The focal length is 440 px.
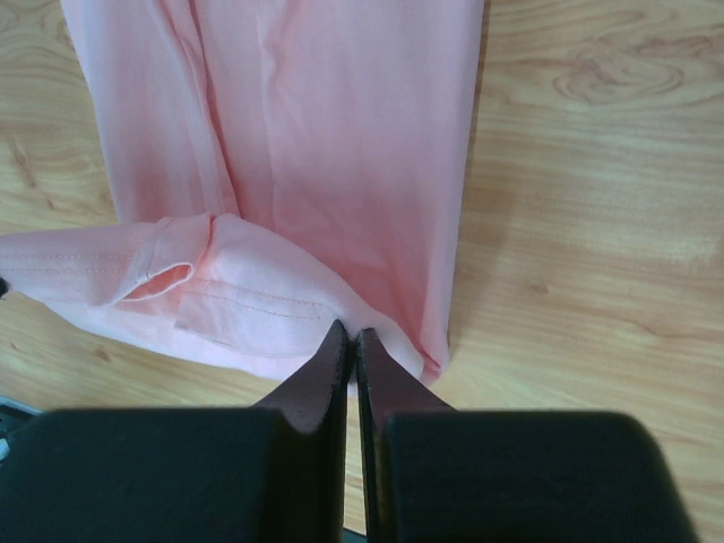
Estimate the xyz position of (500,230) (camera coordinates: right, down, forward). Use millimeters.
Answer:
(72, -20, 219)

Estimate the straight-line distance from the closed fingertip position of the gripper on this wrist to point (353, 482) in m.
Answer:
0.07

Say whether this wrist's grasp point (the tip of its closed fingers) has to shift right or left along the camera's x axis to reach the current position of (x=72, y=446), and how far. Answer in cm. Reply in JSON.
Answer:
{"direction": "left", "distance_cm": 2.0}

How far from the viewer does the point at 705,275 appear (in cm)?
19.5

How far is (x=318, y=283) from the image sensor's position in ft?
0.55

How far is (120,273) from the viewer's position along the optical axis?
194 millimetres

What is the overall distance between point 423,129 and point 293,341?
0.12m

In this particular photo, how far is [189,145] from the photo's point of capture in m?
0.26

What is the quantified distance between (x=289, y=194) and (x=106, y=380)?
0.960ft

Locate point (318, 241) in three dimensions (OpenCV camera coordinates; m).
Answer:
(-0.022, -0.016, 0.256)

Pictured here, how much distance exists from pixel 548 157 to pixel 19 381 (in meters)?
0.56

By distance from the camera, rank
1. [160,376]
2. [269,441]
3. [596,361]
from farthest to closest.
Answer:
[160,376] → [596,361] → [269,441]

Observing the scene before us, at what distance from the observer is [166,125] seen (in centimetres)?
26.2

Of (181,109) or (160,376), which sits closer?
(181,109)

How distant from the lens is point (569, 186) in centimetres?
19.9

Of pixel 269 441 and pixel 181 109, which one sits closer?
pixel 269 441

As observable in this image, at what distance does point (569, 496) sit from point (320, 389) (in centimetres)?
6.0

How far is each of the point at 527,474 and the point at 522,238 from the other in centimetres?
20.1

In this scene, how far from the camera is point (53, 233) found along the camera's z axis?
0.666ft

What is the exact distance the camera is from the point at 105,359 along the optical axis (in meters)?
0.40

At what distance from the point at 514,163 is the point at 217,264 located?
14.2 centimetres

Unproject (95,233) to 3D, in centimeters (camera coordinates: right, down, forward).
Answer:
(-12.2, -1.7, 20.3)

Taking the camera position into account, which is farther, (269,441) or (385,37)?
(385,37)

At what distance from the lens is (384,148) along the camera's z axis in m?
0.22

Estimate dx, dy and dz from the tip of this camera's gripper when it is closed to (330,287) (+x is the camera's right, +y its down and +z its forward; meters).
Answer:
(-0.009, -0.013, 0.018)

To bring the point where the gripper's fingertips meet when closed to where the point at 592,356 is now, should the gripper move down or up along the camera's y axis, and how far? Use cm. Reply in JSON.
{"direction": "down", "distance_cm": 2.6}

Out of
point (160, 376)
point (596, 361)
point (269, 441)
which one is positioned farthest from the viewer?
point (160, 376)
